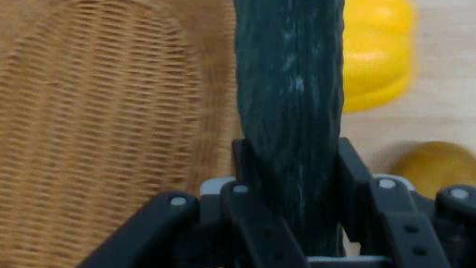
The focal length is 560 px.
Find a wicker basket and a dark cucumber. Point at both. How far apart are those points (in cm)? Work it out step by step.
Wicker basket: at (64, 127), depth ≈ 41.1 cm
Dark cucumber: at (287, 53), depth ≈ 16.4 cm
Difference across the image ≈ 13.0 cm
Depth difference = 41.1 − 16.4 = 24.7 cm
Straight-line distance = √(difference across the image² + depth difference²) = √(13.0² + 24.7²) = 27.9 cm
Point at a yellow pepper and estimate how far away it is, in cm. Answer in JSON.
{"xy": [375, 43], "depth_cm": 31.9}
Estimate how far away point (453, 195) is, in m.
0.15
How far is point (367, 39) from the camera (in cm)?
32.0
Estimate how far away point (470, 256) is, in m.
0.14
